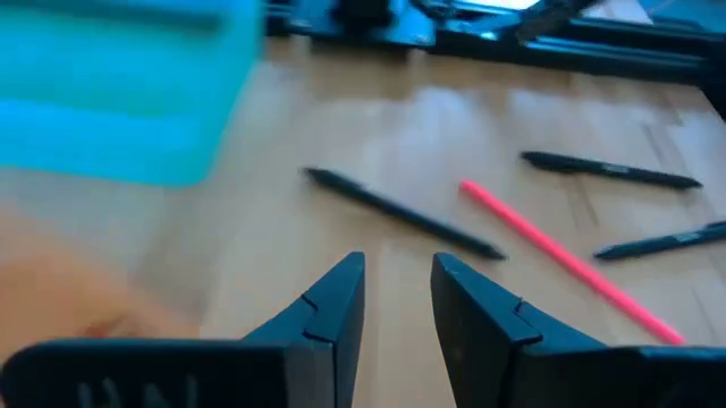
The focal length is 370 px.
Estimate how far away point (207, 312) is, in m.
0.186
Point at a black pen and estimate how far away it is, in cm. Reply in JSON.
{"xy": [326, 177], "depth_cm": 23.6}
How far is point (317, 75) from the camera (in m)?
0.291
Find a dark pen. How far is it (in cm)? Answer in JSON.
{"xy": [550, 162], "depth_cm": 26.1}
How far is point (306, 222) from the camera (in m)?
0.220
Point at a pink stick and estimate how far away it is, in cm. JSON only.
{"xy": [581, 270], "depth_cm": 21.7}
